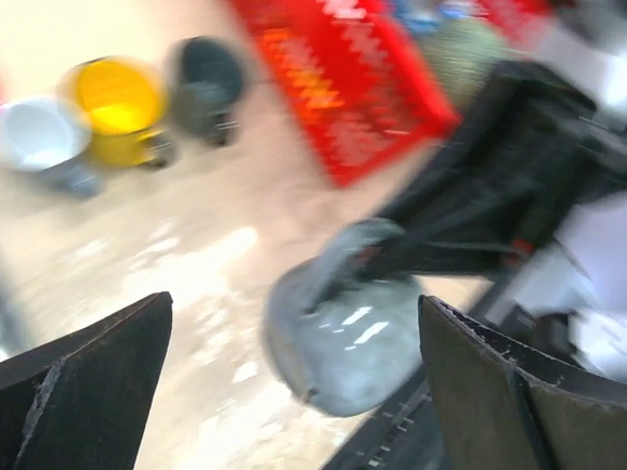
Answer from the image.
- camera range to pixel [87, 200]: 457 millimeters
- straight-line distance pixel [87, 200] to the mug @ [342, 339]: 363 millimeters
- line length pixel [323, 282] to pixel [595, 4]: 164 millimeters
- distance camera to the mug @ [342, 339]: 222 millimeters
- camera depth of pixel [323, 282]: 224 millimeters
- lens-to-pixel [35, 409] distance: 75 millimeters
